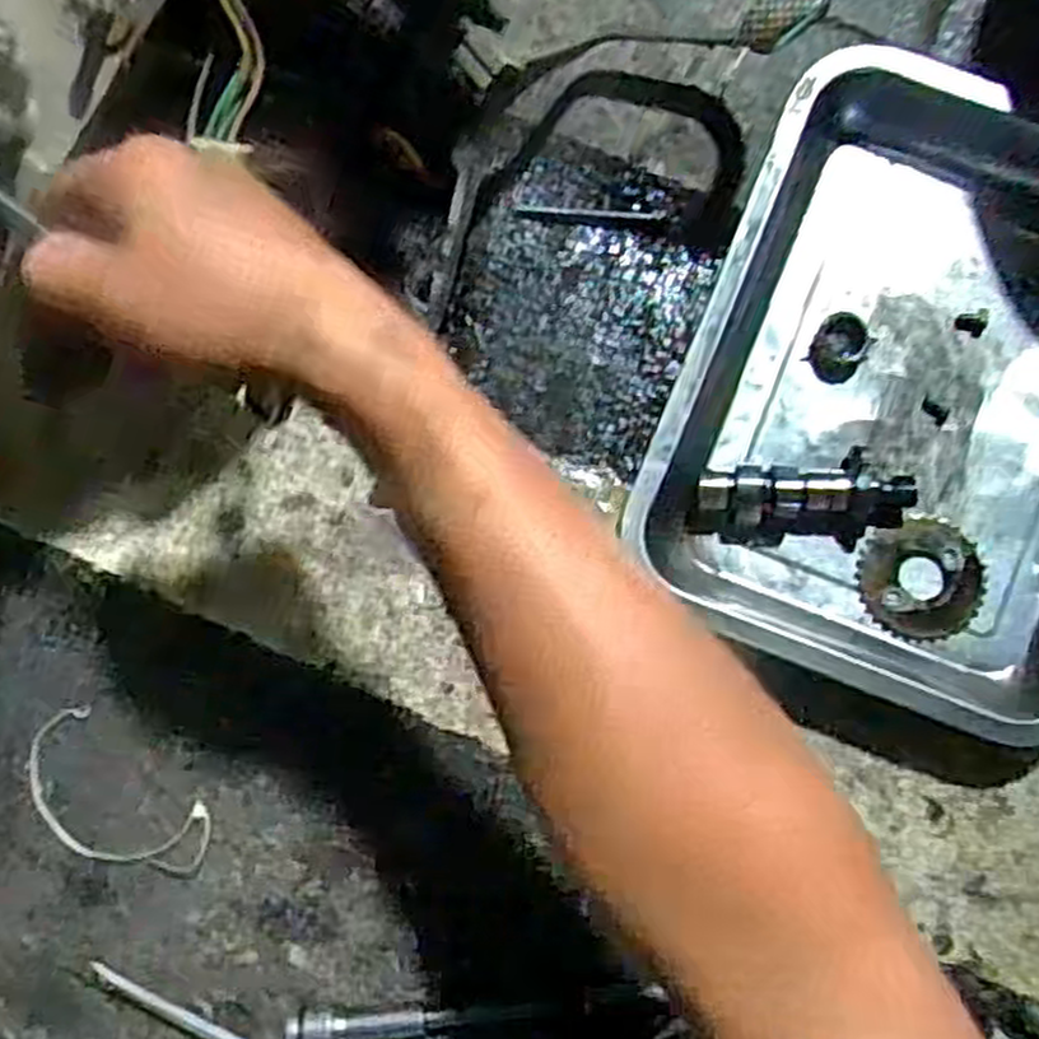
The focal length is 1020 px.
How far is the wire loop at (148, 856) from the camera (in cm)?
55.4
